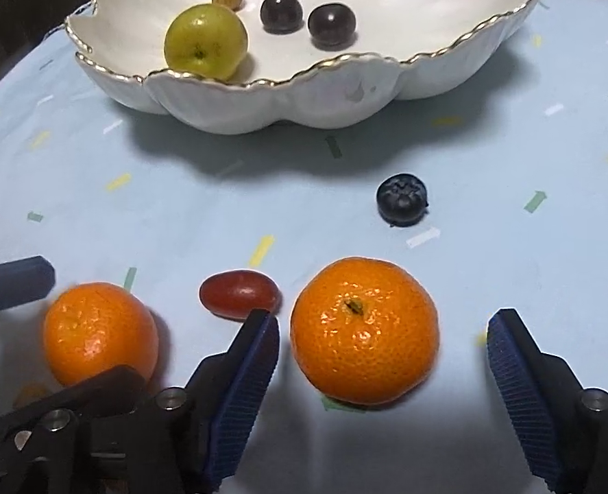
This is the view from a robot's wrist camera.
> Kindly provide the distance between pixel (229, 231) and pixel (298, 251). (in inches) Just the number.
1.3
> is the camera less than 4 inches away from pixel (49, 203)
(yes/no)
no
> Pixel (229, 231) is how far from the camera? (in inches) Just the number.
7.1
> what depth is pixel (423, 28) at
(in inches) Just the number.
9.3
